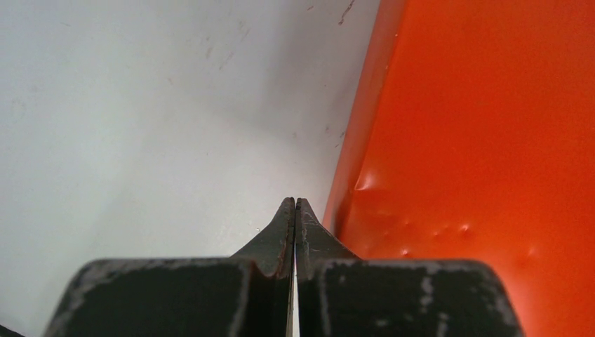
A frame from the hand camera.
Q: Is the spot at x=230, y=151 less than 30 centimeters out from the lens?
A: Yes.
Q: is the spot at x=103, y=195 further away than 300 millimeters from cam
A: No.
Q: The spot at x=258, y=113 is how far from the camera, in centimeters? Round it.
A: I'd say 18 centimeters.
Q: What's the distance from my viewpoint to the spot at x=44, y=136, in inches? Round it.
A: Close to 7 inches.
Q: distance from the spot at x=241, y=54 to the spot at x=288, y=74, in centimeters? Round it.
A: That's roughly 3 centimeters.
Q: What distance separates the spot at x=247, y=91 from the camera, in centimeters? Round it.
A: 17 centimeters.
